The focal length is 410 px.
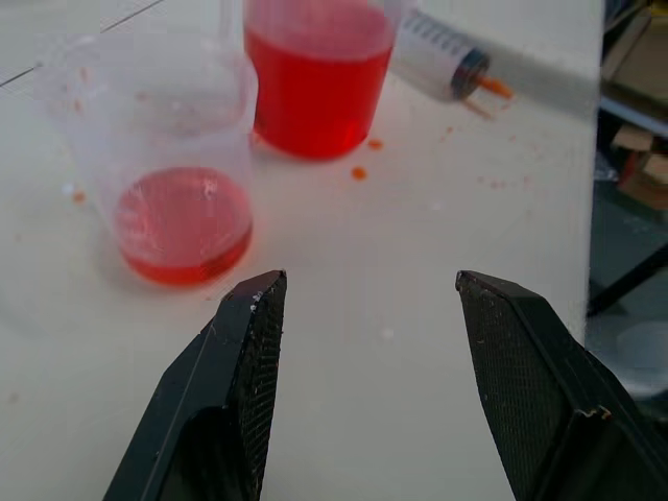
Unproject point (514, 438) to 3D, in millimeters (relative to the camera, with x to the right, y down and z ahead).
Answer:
(33, 34, 74)

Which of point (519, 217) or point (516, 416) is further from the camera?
point (519, 217)

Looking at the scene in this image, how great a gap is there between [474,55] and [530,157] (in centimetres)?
8.9

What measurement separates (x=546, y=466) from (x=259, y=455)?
47 millimetres

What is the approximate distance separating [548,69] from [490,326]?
39.5cm

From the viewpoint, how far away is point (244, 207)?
0.205 meters

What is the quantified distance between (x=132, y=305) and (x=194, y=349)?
0.138 meters

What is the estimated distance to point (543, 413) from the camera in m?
0.065

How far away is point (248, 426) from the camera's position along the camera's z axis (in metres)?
0.067

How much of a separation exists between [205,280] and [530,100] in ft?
1.018

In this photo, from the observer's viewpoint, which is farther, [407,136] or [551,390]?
[407,136]

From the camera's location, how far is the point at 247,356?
6.8 centimetres

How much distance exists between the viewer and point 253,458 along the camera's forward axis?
0.225 ft

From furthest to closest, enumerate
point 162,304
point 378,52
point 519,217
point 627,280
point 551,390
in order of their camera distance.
point 627,280 → point 519,217 → point 378,52 → point 162,304 → point 551,390

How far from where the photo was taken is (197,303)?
0.194 m

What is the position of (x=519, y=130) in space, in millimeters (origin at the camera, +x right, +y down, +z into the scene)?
(145, -96, 318)

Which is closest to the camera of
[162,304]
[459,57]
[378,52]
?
[162,304]

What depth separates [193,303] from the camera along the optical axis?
19.3 cm

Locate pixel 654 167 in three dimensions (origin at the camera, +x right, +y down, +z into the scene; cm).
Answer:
(96.0, -25.9, 120.6)

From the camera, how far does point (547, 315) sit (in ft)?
0.241

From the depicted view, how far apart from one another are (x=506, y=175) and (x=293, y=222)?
0.514 feet

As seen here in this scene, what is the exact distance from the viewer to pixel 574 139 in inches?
12.75

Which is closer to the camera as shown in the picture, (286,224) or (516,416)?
(516,416)
